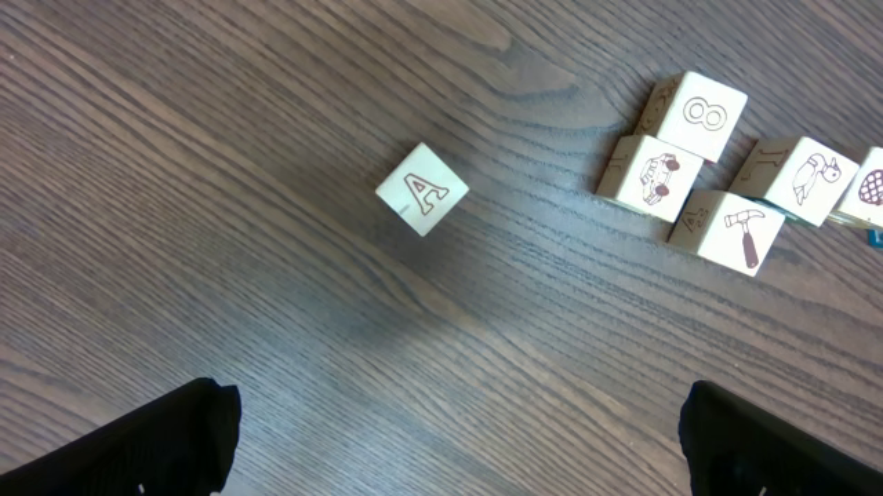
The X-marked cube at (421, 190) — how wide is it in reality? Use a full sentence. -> The width of the X-marked cube at (421, 190) is 2.9 cm.
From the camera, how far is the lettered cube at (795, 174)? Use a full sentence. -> The distance between the camera and the lettered cube at (795, 174) comes out to 19.3 cm.
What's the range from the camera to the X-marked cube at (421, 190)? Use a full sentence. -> Along the camera's viewing axis, the X-marked cube at (421, 190) is 19.4 cm out.
